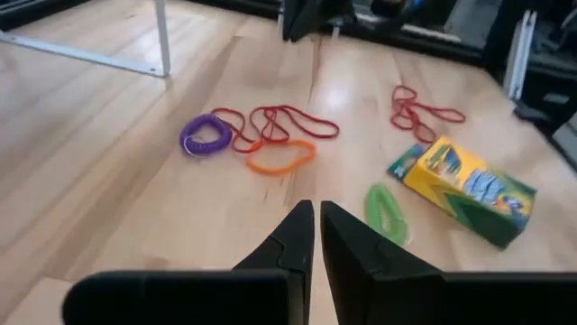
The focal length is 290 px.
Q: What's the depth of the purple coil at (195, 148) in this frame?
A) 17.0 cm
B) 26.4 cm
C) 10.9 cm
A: B
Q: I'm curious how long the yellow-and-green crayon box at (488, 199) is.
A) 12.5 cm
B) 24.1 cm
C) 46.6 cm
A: A
